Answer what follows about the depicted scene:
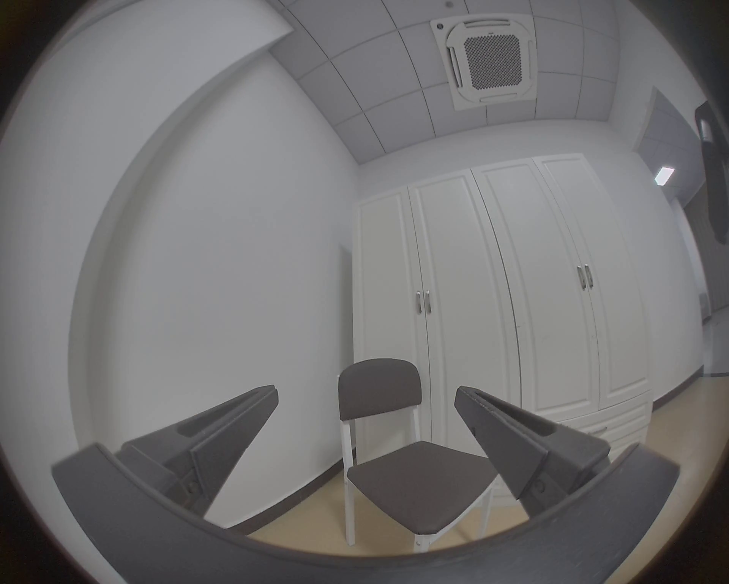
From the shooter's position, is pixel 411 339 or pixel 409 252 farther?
pixel 409 252

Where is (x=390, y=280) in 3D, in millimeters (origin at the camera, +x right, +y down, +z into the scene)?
(143, -69, 1033)

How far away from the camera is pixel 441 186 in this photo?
3.327 feet

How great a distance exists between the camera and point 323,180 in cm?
140.3

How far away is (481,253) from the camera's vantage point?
33.26 inches

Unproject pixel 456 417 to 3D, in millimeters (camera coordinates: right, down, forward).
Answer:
(411, 551, 733)

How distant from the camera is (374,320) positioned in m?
1.02

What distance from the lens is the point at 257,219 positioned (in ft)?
2.74

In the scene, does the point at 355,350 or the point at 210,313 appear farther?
the point at 355,350

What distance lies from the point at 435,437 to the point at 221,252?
47.71 inches

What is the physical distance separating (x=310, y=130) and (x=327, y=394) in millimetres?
1968

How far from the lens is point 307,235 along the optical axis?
1.16 metres

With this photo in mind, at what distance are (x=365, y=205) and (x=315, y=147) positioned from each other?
740 mm

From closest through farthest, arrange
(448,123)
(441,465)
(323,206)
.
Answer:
1. (441,465)
2. (323,206)
3. (448,123)

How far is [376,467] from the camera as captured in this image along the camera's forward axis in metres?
0.52

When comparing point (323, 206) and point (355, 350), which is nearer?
point (355, 350)

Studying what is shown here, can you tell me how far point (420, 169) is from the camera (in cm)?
176.6

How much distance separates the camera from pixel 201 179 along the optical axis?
0.58 m

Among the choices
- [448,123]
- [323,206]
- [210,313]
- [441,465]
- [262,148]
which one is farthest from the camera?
[448,123]

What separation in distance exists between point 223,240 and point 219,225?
0.209ft

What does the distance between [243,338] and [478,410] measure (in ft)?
2.75

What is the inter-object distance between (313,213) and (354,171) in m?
1.15

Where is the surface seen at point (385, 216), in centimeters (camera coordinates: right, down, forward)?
(12.9, -46.1, 114.1)
